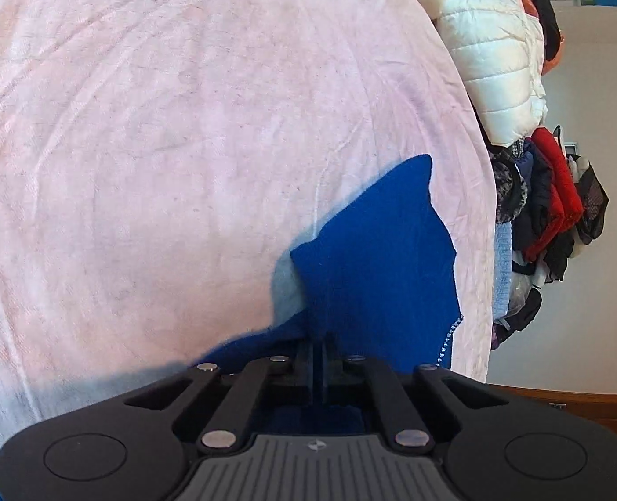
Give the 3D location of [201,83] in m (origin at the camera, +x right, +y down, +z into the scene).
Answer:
(-0.041, -0.064, 0.110)

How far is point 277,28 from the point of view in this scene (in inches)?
5.43

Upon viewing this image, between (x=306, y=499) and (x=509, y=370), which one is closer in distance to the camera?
(x=306, y=499)

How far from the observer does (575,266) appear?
1649mm

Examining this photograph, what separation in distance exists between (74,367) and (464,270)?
0.43 metres

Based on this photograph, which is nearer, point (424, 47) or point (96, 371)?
point (96, 371)

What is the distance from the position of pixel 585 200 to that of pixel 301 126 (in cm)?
182.7

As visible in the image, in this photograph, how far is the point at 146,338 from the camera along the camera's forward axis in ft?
0.32

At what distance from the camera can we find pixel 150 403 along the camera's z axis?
7.4 cm

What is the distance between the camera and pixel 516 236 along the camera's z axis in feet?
4.53

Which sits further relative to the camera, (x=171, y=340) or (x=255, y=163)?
(x=255, y=163)

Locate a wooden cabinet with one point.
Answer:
[606, 411]

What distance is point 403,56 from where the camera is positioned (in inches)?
10.58

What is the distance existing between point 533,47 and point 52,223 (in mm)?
764

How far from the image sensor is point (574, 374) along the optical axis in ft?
5.31

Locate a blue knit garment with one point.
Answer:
(378, 257)

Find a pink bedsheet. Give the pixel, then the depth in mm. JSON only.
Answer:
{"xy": [167, 147], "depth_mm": 102}

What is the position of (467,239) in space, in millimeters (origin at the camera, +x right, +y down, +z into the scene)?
(214, -17, 409)

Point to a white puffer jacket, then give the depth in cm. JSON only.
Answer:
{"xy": [496, 59], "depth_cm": 41.2}

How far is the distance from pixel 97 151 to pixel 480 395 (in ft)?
0.43

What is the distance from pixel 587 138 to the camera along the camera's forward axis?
1.59m
